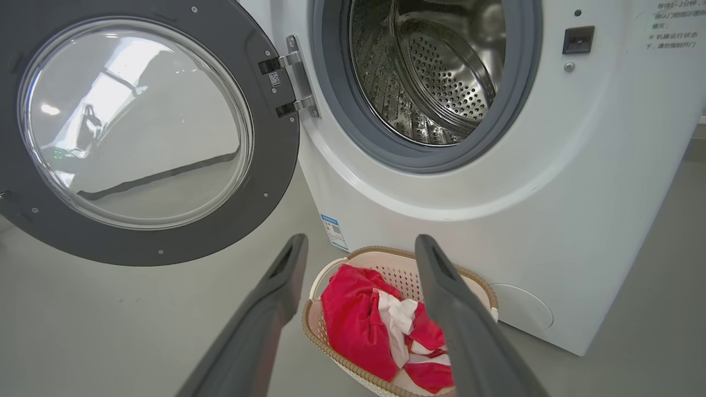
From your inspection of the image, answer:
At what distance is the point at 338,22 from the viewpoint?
413 mm

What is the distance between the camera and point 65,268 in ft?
3.561

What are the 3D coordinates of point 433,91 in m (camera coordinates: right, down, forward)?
(0.205, -0.333, 0.682)

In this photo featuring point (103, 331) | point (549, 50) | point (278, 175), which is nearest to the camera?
point (549, 50)

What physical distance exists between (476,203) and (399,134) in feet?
0.684

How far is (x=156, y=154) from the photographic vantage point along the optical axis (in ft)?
1.316

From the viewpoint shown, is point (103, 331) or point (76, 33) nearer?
point (76, 33)

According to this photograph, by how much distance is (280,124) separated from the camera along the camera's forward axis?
47.4 cm

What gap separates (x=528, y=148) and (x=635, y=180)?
9.9 centimetres

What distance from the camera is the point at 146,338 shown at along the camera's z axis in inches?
27.19

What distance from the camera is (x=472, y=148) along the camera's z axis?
342mm

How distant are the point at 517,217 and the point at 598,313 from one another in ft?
0.550

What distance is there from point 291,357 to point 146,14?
60.2cm

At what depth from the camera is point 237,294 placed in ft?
2.428

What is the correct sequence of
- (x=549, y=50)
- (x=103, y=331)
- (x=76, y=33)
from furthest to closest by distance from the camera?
(x=103, y=331) > (x=76, y=33) > (x=549, y=50)

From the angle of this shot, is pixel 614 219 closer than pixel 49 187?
Yes

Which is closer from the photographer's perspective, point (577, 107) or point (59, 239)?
point (577, 107)

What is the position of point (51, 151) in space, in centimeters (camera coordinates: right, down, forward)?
(-39.3, -9.3, 33.5)

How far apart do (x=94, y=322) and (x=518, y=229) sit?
1.122 m

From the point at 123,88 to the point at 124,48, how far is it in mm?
50

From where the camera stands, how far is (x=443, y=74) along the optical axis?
0.643 meters

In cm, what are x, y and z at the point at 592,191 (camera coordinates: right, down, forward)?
(24.4, -3.2, 26.8)

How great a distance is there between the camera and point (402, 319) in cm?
43.7
